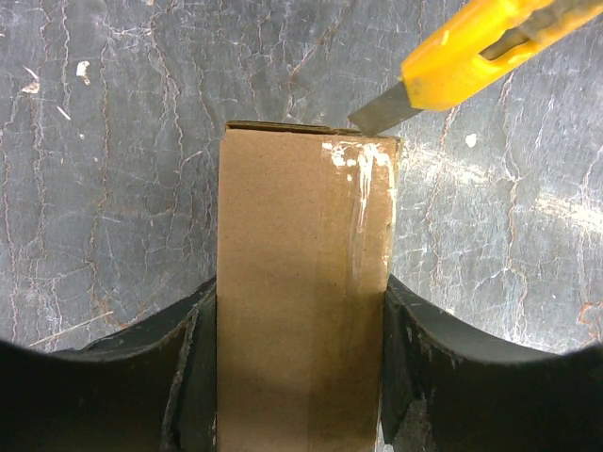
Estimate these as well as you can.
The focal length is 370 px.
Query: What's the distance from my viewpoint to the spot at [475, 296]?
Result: about 216 mm
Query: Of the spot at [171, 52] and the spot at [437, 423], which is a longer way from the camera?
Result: the spot at [171, 52]
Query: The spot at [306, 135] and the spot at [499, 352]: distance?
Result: about 70 mm
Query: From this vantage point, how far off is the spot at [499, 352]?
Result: about 65 mm
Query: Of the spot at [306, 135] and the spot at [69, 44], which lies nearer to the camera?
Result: the spot at [306, 135]
